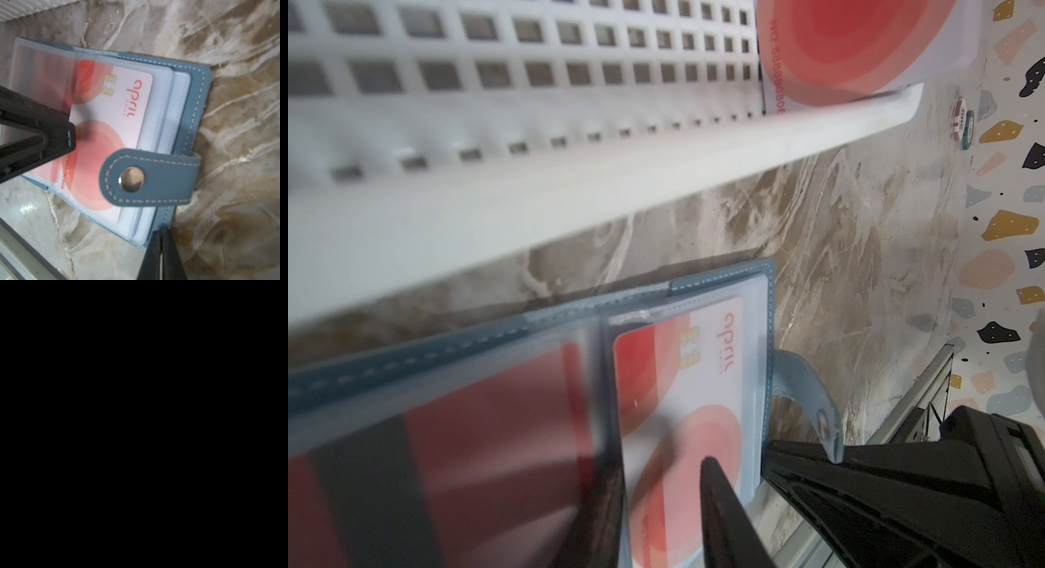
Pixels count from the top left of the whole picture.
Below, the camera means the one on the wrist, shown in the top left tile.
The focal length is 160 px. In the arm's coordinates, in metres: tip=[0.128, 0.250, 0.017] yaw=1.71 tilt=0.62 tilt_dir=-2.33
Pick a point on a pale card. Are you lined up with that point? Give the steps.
Pale card: at (113, 112)
Where the gripper would land if it went straight down: (162, 236)
Gap right in the picture ≈ -0.025 m
Gap up in the picture ≈ 0.068 m
Picture right, in the arm's axes = (cos(yaw), sin(yaw)) = (cos(1.71), sin(1.71)) = (-0.139, 0.990)
Picture up, in the arm's axes = (-sin(yaw), cos(yaw)) = (-0.990, -0.139)
Move = gap right × picture right + gap up × picture up = -0.025 × (-0.139, 0.990) + 0.068 × (-0.990, -0.139) = (-0.064, -0.034) m
Target = tip + move = (0.128, 0.250) + (-0.064, -0.034) = (0.064, 0.216) m
Distance to move = √((-0.064)² + (-0.034)²) = 0.072 m
Lined up (within 0.02 m)? 0.072 ≥ 0.02, so no
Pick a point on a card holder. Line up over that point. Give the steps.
Card holder: at (194, 106)
Where the gripper would land if it went straight down: (162, 236)
Gap right in the picture ≈ 0.022 m
Gap up in the picture ≈ 0.068 m
Picture right, in the arm's axes = (cos(yaw), sin(yaw)) = (cos(1.71), sin(1.71)) = (-0.139, 0.990)
Picture up, in the arm's axes = (-sin(yaw), cos(yaw)) = (-0.990, -0.139)
Move = gap right × picture right + gap up × picture up = 0.022 × (-0.139, 0.990) + 0.068 × (-0.990, -0.139) = (-0.070, 0.012) m
Target = tip + move = (0.128, 0.250) + (-0.070, 0.012) = (0.058, 0.262) m
Distance to move = √((-0.070)² + 0.012²) = 0.071 m
Lined up to begin with (within 0.02 m)? 0.071 ≥ 0.02, so no
